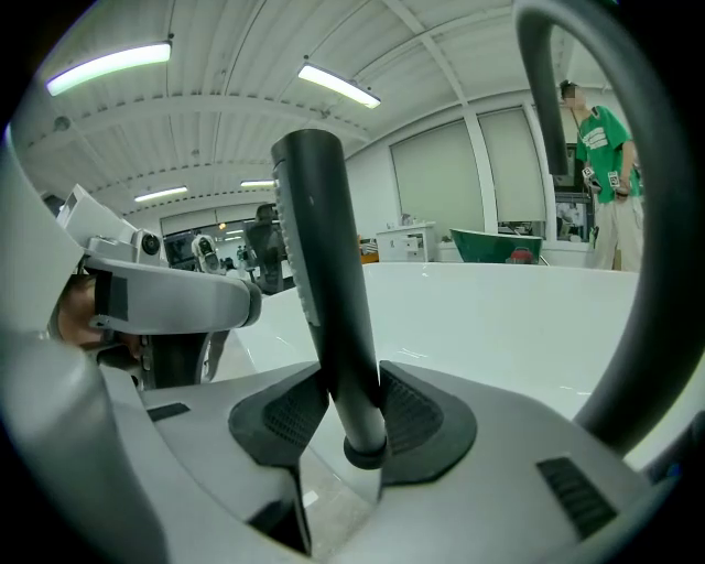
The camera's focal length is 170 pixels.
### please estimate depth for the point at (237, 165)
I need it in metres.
About 2.797 metres.

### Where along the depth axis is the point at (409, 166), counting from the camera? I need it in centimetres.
About 284.8 centimetres.

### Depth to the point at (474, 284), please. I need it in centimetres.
About 52.5 centimetres.

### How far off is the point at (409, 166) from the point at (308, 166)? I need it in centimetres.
About 370.4 centimetres.

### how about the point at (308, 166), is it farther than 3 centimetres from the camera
Yep.

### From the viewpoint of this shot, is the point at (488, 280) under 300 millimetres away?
Nope.

